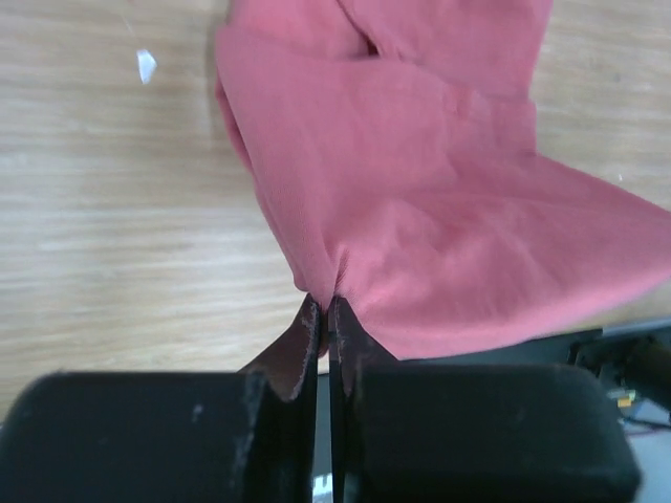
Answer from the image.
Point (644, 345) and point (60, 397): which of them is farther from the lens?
point (644, 345)
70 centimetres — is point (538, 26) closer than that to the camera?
yes
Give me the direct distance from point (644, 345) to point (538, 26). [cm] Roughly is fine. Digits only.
36
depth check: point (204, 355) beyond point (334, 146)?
yes
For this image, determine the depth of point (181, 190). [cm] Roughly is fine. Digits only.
26
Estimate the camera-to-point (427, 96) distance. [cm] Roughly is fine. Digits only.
28
